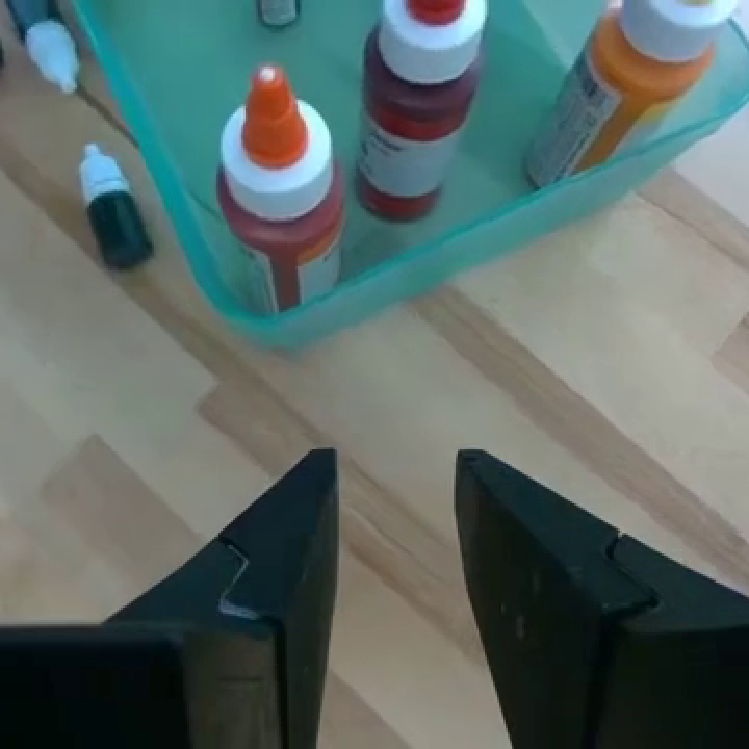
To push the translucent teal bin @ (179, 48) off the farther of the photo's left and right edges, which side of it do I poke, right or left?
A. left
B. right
A.
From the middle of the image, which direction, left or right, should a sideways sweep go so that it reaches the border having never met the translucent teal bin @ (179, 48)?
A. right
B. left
A.
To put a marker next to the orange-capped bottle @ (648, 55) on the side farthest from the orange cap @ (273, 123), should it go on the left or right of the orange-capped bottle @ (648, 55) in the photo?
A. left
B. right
B.
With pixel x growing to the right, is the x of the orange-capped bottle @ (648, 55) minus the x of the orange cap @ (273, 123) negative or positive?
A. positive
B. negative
A.
